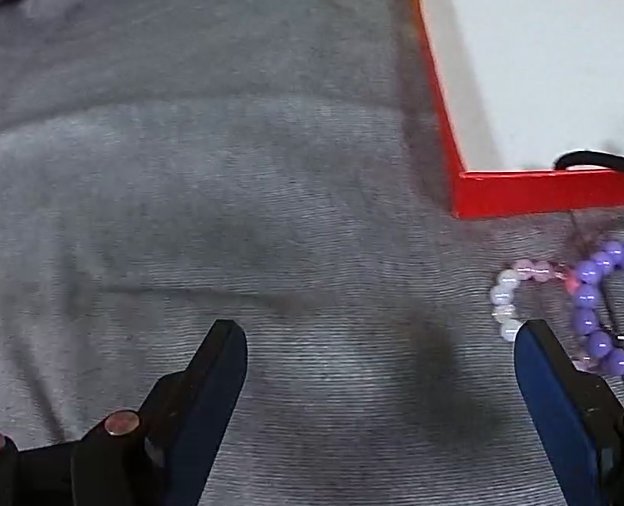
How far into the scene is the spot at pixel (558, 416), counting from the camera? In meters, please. 0.082m
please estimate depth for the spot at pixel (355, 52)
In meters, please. 0.253m
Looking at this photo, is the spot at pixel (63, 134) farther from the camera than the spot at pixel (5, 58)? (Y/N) N
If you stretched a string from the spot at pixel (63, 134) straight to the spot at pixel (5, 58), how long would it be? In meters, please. 0.175m
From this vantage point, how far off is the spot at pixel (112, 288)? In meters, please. 0.189m
